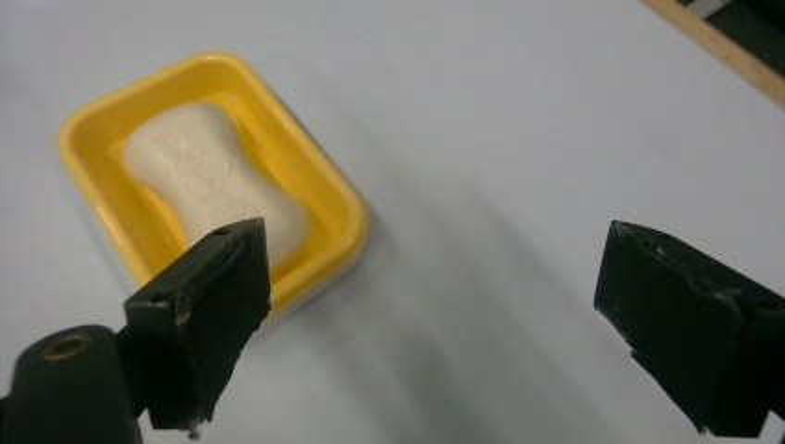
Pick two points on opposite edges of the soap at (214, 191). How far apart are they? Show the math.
Physical span ≈ 3.8 cm
Opposite edges: (180, 220), (249, 162)
Span in pixels = sqrt((249 - 180)^2 + (220 - 162)^2) = 90 px
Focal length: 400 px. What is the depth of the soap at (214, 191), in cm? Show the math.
Distance = focal length * physical span / span in pixels = 400 * 3.8 / 90 = 16.9 cm
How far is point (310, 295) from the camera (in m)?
0.171
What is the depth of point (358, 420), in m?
0.177
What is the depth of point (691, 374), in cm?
6.8
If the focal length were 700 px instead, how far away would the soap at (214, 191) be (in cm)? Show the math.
Distance = focal length * physical span / span in pixels = 700 * 3.8 / 90 = 29.6 cm
